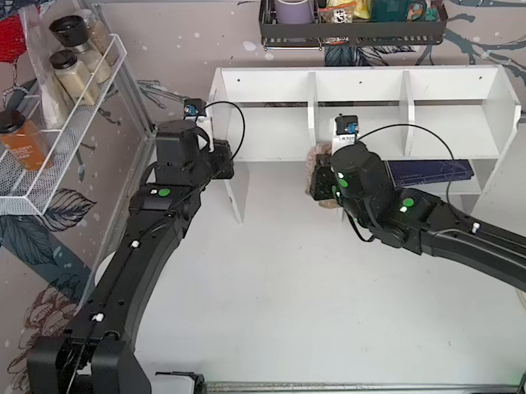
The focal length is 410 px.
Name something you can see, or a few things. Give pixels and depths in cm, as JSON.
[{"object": "orange spice jar", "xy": [26, 143], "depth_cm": 67.4}, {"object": "clear plastic bag", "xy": [56, 106], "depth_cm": 71.6}, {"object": "white wire spice rack", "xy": [17, 187], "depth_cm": 69.8}]
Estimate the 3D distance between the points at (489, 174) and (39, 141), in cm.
85.5
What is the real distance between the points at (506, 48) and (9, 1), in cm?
113.3
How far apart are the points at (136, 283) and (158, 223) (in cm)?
8.4
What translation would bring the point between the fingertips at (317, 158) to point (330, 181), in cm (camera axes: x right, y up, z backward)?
2.3, -3.8, 10.3
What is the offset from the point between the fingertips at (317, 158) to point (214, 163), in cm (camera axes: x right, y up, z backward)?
-17.9, -0.7, 6.8
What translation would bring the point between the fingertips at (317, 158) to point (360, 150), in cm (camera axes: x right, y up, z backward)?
6.5, 1.3, 19.7
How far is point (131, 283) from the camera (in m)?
0.471
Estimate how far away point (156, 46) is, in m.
1.090
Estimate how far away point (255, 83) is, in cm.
84.9
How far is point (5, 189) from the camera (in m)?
0.684
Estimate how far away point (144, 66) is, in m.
1.110
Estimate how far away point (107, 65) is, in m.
0.876
